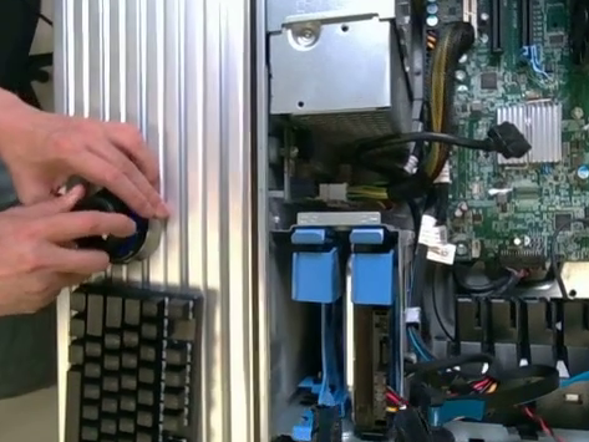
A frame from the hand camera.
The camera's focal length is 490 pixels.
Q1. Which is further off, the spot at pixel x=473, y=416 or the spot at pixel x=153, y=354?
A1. spot at pixel x=153, y=354

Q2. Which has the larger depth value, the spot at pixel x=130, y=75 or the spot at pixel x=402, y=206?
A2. spot at pixel x=130, y=75

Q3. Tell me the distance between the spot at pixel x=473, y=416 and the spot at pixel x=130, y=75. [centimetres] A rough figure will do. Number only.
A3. 43

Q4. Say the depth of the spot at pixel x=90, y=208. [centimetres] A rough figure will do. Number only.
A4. 43

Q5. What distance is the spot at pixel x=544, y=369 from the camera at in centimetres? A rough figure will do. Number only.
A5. 23

